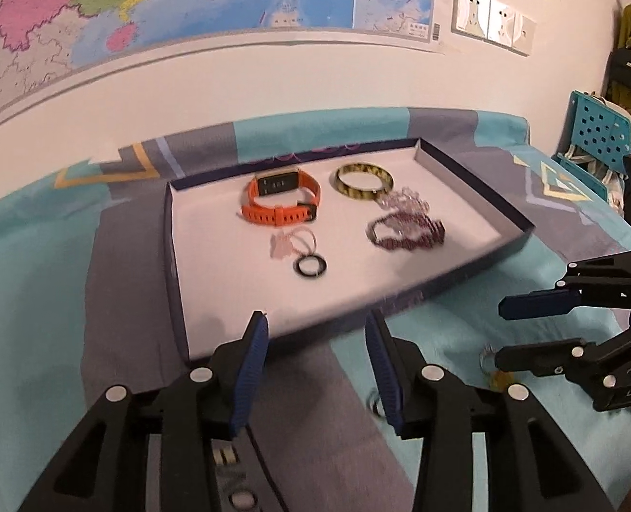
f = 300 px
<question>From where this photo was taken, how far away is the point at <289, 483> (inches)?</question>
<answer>4.6</answer>
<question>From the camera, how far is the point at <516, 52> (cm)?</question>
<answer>37.8</answer>
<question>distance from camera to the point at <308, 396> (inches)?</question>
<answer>6.0</answer>
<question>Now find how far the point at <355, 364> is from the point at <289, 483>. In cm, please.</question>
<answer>8.1</answer>
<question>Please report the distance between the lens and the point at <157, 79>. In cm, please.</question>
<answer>25.2</answer>
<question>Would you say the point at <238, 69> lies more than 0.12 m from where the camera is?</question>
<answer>yes</answer>
